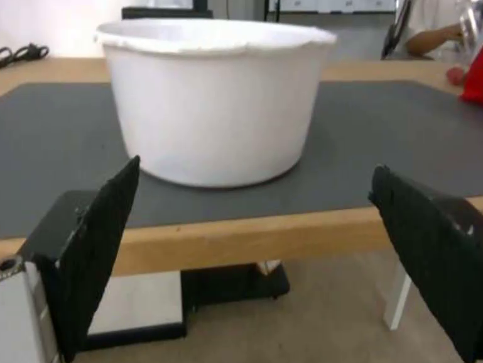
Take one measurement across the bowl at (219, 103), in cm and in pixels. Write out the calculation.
True size ≈ 18.6 cm
Endpoints: (113, 98), (313, 108)
Size in pixels = √((313 − 113)² + (108 − 98)²) = 200 px
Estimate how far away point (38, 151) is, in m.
0.32
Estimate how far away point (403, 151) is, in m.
0.37
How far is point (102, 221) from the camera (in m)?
0.10
